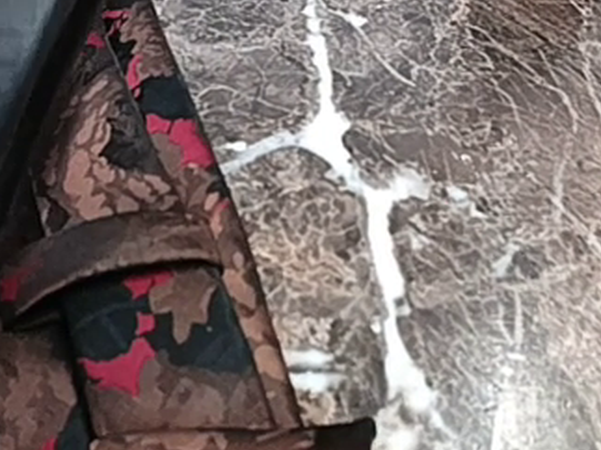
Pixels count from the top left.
**Question:** How far does the point at (330, 322) lie from the point of view of this shot? Answer in centimetres. Say it as you would aloud.
**Answer:** thirteen centimetres

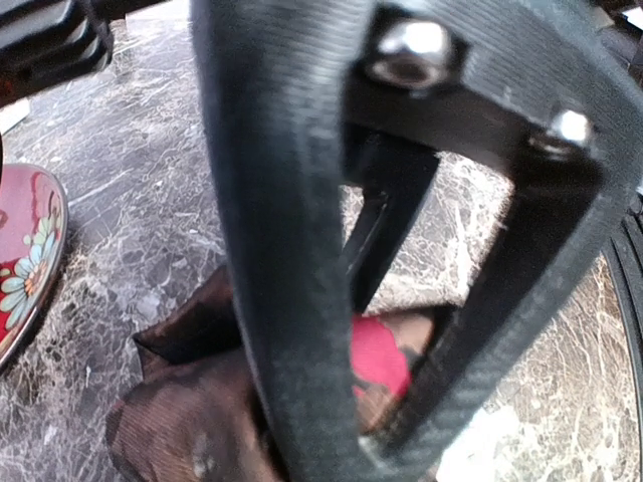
**Question:** How far does the point at (189, 171) lie from the point of view of this shot? Answer in centimetres. Say it as you would aloud.
**Answer:** nineteen centimetres

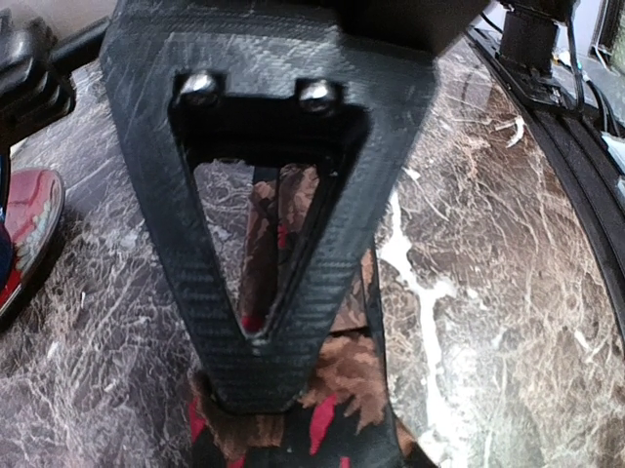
**Question:** How far does the point at (104, 277) lie from the point of view of this shot? Answer in centimetres. Say it as you would aloud.
**Answer:** fourteen centimetres

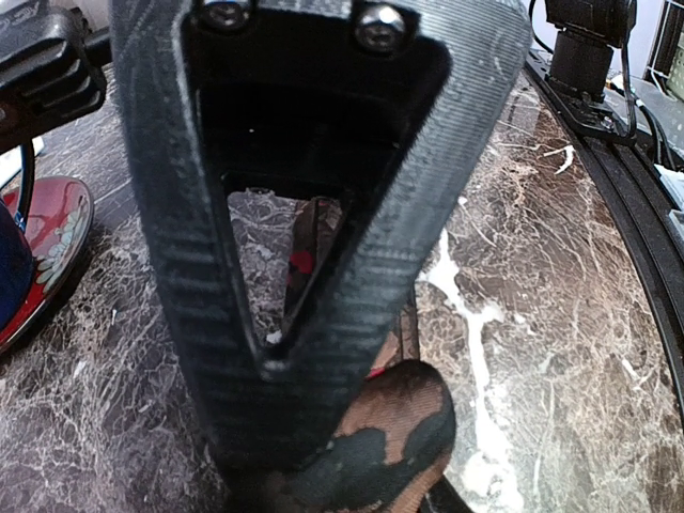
**Question:** How far does the point at (556, 111) lie from the point of view of this shot? Answer in centimetres. Say it as you would aloud.
**Answer:** twenty-eight centimetres

